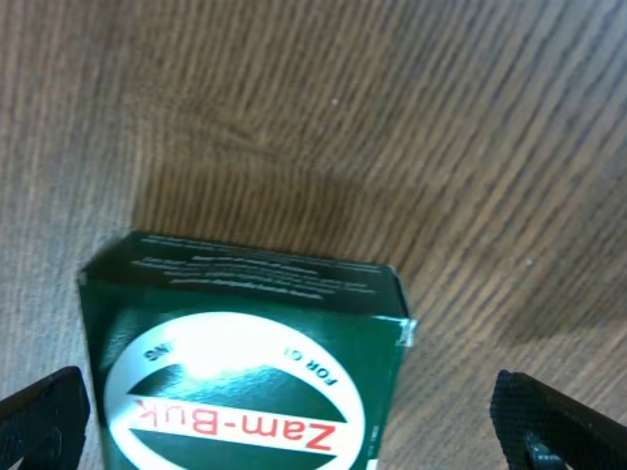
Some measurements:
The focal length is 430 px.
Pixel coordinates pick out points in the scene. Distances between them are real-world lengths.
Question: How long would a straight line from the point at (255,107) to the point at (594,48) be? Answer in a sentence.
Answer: The distance of the point at (255,107) from the point at (594,48) is about 2.7 in.

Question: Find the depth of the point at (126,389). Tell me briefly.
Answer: The point at (126,389) is at a depth of 3.5 in.

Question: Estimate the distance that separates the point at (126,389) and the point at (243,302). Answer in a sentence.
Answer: The estimated distance from the point at (243,302) to the point at (126,389) is 1.3 in.

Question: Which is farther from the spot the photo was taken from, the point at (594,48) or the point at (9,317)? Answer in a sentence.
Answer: When the point at (594,48) and the point at (9,317) are compared by camera distance, the farther is the point at (9,317).

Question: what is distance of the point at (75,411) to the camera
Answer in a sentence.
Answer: From the lens, the point at (75,411) is about 3.5 in away.

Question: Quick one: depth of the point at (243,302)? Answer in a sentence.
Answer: The image puts the point at (243,302) at a depth of 3.2 in.

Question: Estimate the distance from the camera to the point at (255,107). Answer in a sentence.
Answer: The point at (255,107) lies at roughly 3.6 in from the camera.

